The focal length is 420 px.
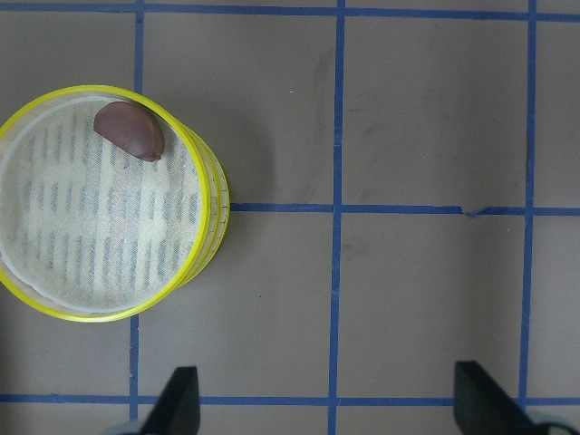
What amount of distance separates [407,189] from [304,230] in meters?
0.14

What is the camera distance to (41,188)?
0.42m

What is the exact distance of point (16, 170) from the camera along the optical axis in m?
0.41

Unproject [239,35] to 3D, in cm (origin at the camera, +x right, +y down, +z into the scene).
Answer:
(-6.7, -21.6, 50.4)

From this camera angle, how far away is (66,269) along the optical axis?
1.386 feet

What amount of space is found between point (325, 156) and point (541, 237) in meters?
0.28

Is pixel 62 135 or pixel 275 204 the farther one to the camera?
pixel 275 204

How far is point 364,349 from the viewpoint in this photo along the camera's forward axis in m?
0.52

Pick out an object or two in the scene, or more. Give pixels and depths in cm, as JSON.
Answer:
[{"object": "steamer", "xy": [215, 212], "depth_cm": 42.6}]

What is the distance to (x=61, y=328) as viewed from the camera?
509 mm

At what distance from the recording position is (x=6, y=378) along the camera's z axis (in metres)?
0.51

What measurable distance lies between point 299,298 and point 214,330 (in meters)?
0.11

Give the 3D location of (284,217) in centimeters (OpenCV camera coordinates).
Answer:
(-1.4, 0.4, 51.1)

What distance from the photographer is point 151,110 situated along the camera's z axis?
39.9 cm

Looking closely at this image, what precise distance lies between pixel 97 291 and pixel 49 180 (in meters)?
0.12

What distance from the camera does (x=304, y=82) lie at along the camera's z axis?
0.51 meters

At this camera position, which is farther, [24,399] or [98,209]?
[24,399]
